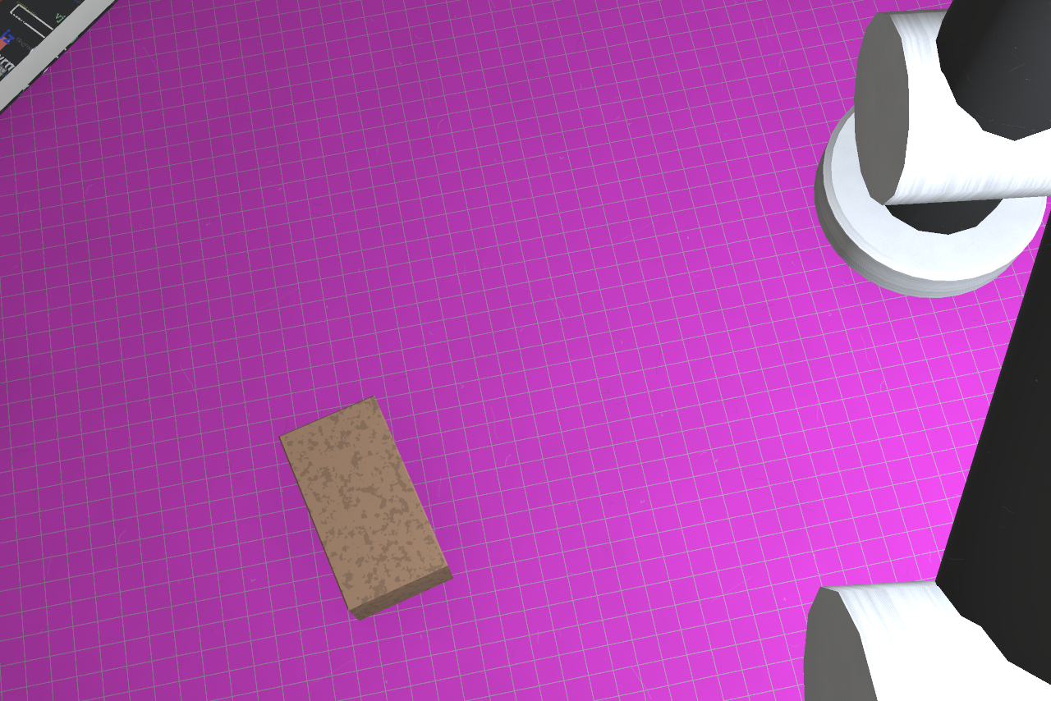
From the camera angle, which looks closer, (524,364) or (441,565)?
(441,565)

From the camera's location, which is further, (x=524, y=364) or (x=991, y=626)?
(x=524, y=364)

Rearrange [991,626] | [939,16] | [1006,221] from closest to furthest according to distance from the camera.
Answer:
[991,626] → [939,16] → [1006,221]

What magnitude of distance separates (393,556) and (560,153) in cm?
28.0

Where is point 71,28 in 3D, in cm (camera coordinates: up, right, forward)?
(20.9, -29.4, 80.6)

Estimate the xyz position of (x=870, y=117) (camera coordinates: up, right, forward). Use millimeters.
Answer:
(126, 187, 675)

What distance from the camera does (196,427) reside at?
72.7 cm

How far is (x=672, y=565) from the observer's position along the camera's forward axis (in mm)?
697

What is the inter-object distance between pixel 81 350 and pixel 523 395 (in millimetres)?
265

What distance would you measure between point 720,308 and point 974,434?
0.162m

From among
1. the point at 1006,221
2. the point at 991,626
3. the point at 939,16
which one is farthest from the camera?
the point at 1006,221

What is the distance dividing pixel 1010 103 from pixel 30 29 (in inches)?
23.06

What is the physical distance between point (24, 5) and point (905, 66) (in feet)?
1.790

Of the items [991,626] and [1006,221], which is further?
[1006,221]

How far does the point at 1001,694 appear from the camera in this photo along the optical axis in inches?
12.71

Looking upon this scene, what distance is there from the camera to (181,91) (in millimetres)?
801

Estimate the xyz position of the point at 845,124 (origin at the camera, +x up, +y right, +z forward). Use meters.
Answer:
(0.136, 0.192, 0.747)

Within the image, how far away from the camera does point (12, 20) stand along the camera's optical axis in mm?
793

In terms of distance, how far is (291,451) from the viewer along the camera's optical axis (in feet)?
2.217

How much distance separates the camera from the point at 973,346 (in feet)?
2.415

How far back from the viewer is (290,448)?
2.219 feet

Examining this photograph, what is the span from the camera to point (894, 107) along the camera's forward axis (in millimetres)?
632
